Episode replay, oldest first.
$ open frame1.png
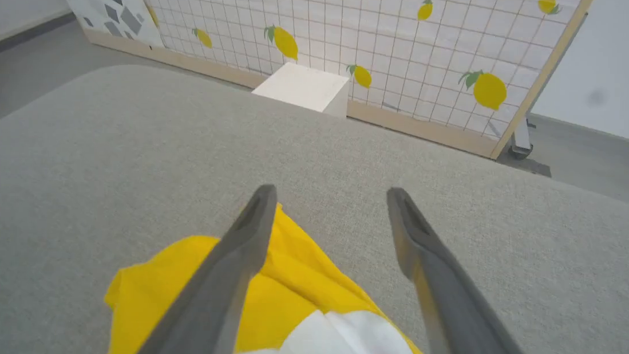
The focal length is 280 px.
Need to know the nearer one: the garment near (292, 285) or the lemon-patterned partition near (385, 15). the garment
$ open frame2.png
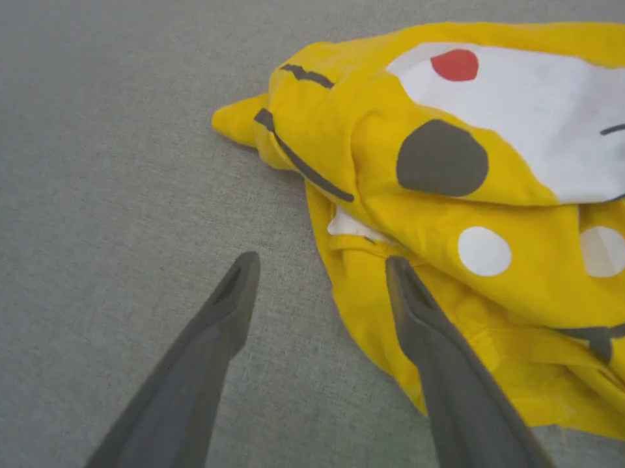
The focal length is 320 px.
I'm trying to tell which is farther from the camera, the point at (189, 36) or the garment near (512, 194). the point at (189, 36)
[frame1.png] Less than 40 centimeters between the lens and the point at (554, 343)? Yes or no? yes
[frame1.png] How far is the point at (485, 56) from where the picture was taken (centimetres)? 63.8 centimeters
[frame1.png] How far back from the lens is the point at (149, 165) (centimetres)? 29.1 centimeters
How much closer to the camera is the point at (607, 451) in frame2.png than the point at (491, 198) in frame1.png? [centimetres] 16.2 centimeters
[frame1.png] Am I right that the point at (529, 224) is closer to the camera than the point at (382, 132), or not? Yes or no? yes
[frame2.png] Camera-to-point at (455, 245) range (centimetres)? 11.2 centimeters
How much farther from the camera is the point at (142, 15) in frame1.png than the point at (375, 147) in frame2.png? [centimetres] 94.0 centimeters
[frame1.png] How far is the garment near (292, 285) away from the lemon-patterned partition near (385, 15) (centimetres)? 71.4 centimeters
